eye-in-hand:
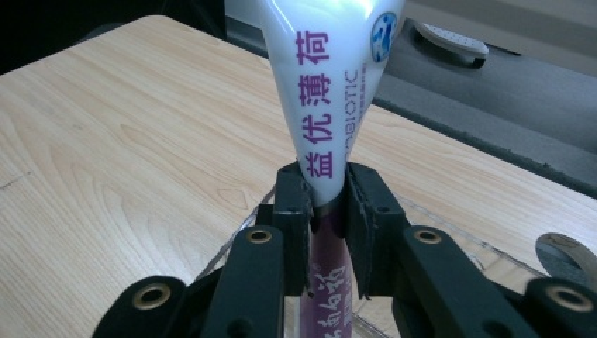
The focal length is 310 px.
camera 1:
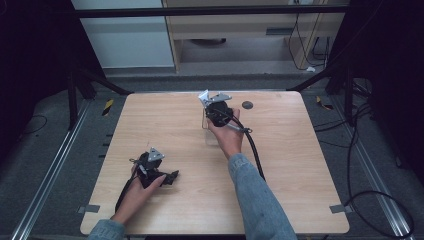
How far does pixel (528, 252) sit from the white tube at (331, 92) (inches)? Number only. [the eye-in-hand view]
9.8
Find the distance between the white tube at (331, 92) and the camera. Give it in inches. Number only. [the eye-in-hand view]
3.2
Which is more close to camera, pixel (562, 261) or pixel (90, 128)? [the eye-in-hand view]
pixel (562, 261)
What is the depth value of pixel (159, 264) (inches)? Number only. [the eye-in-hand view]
8.2
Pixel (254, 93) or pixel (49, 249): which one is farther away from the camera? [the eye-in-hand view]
pixel (254, 93)
